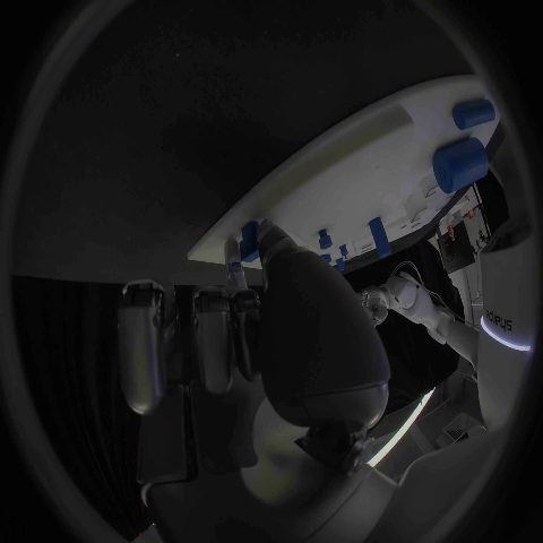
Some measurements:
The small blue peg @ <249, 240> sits one hundred thirty-one millimetres from the camera.
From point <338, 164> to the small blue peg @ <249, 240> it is eighty-five millimetres.
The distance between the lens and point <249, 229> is one hundred thirty-three millimetres.
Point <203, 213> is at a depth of one hundred twenty-two millimetres.
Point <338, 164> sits seventy-eight millimetres from the camera.
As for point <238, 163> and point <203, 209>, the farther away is point <203, 209>.
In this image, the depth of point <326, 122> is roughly seventy-two millimetres.
